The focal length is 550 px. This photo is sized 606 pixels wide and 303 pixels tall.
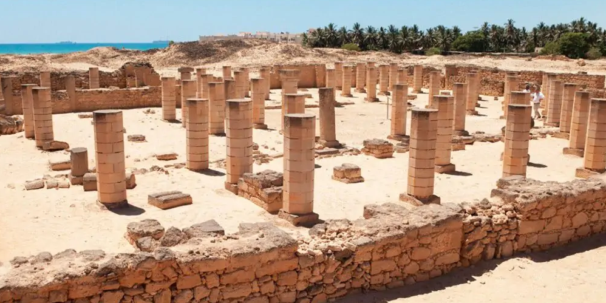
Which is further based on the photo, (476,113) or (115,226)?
(476,113)

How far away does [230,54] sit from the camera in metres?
51.1

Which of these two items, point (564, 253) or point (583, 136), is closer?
point (564, 253)

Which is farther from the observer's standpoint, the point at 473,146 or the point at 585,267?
the point at 473,146

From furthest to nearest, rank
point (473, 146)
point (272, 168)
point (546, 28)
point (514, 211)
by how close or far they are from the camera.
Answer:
point (546, 28)
point (473, 146)
point (272, 168)
point (514, 211)

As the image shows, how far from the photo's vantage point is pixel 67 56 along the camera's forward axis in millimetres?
49017

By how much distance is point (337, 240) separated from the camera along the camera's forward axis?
8371 millimetres

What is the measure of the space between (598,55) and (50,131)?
51.8 meters

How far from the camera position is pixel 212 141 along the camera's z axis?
20002 mm

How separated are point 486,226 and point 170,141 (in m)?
13.0

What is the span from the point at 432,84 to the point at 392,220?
2377 cm

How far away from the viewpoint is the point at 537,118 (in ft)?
86.9

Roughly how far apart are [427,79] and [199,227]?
3371 cm

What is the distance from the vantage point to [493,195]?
10620 mm

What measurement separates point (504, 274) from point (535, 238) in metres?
1.33

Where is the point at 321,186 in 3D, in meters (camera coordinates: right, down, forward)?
(0.49, 0.92, 14.73)

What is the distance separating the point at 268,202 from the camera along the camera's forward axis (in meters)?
12.1

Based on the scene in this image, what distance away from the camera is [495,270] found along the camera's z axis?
378 inches

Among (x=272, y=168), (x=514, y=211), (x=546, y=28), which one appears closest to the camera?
(x=514, y=211)

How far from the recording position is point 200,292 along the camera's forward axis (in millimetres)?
7197

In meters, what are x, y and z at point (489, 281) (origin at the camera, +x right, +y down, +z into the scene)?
(3.05, 2.13, 9.25)

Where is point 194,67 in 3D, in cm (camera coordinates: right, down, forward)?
(-903, -694, 4506)

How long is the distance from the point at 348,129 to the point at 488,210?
45.7 feet
